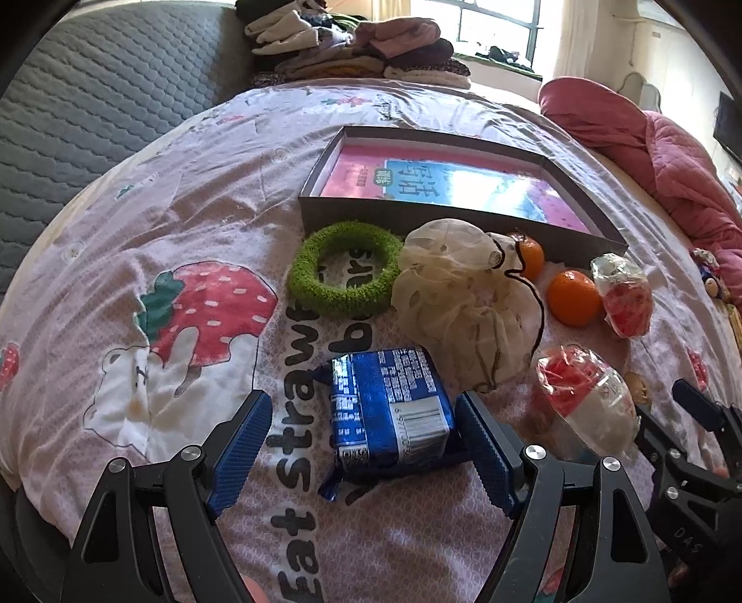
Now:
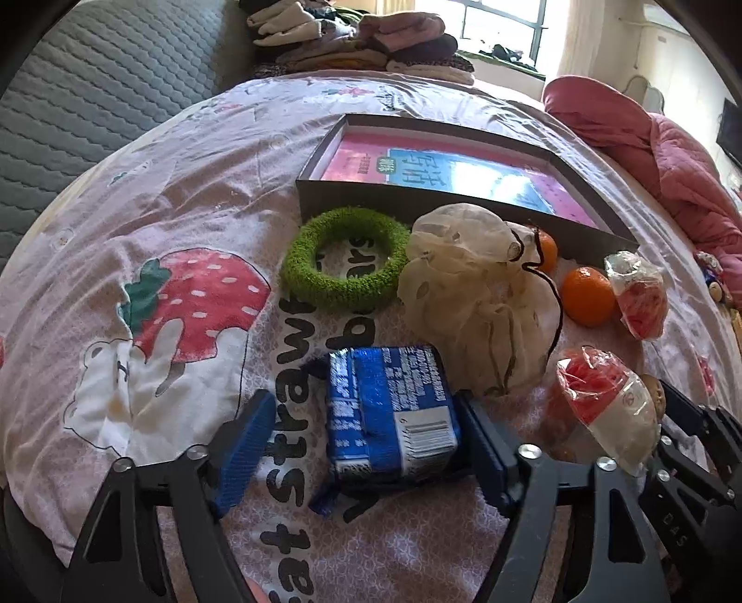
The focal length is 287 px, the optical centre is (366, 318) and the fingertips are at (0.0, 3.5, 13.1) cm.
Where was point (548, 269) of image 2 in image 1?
[533, 273]
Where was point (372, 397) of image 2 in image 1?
[370, 392]
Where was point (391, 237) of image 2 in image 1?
[386, 249]
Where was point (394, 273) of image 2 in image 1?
[388, 283]
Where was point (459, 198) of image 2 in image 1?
[448, 211]
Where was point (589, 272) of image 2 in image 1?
[573, 275]
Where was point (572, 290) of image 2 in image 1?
[558, 293]
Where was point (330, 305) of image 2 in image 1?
[332, 312]
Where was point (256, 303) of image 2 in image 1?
[265, 311]
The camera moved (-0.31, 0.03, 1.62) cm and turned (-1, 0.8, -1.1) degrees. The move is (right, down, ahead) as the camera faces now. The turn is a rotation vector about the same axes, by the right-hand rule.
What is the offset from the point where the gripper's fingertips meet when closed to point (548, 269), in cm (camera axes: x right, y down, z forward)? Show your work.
In image 1: (533, 273)
Lens distortion: too large to triangulate
Depth by eye ≈ 16.1 cm
Right of the camera ≈ 12.1 cm
Down from the camera ≈ -3.2 cm
From the fingertips = (right, down, depth) - fingertips = (12.1, -3.2, 16.1) - (0.0, 3.5, 13.1) = (12.1, -6.7, 3.0) cm
Is that point where the fingertips would close? no
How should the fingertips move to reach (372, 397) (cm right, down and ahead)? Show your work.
In image 1: (370, 392)
Lens distortion: small
Without the rotation = (370, 392) rotated by (1, -0.8, 1.1) degrees = (365, 387)
Parallax in y = 387 - 397 = -10 px
Pixels from centre = 387 - 318 = 69 px
Depth = (focal length * move down - pixels from centre * move ahead) / parallax = (287 * 0.03 - 69 * 1.62) / (-10) = (8.61 - 111.78) / (-10) = -103.17 / (-10) = 10.3 cm
Right of the camera = (x - centre x) * depth / focal length = (372 - 366) * 10.3 / 287 = 0.2 cm
Down from the camera = (y - centre y) * depth / focal length = (397 - 318) * 10.3 / 287 = 2.8 cm
From the fingertips = (right, down, depth) - fingertips = (0.2, 2.8, 10.3) - (0.0, 3.5, 13.1) = (0.2, -0.7, -2.8) cm
Is that point where the fingertips would close? maybe
